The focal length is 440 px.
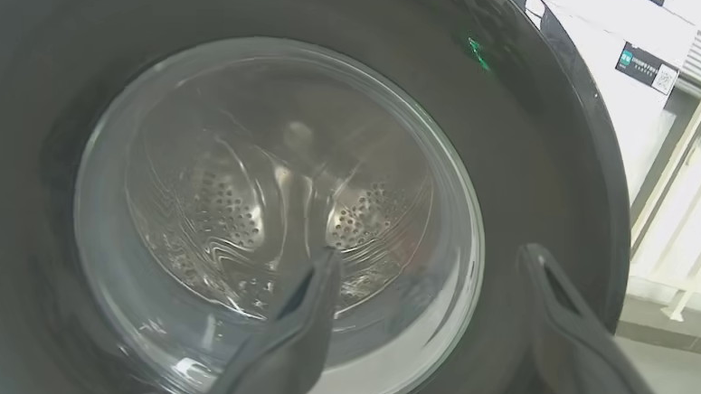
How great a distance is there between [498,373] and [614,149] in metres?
0.19

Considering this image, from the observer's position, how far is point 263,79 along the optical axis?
0.36 metres

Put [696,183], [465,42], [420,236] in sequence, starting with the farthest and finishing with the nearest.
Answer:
[696,183] → [420,236] → [465,42]

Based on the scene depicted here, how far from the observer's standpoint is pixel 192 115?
0.38m

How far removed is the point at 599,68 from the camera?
366 millimetres

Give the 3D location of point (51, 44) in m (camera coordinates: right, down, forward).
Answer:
(-0.187, -0.096, 0.312)

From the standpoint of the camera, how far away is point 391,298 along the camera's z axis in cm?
42.6

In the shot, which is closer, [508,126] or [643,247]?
[508,126]

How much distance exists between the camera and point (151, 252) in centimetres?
42.4

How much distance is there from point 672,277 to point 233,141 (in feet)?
6.33

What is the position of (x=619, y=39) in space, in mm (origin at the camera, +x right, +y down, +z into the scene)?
(235, -141, 358)

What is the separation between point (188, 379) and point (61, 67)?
0.897ft

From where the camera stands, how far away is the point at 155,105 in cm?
36.6

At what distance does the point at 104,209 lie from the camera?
39.3cm

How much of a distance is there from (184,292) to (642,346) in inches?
66.78

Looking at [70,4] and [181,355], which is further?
[181,355]

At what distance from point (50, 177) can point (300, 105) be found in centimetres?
18.8

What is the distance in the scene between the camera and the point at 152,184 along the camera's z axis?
15.90 inches

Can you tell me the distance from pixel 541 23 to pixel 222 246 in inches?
13.11

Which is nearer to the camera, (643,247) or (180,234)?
(180,234)

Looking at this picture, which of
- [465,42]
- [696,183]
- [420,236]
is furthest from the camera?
[696,183]

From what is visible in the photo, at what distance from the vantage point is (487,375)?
33.3cm

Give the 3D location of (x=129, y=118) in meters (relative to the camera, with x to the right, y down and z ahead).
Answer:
(-0.163, -0.058, 0.364)
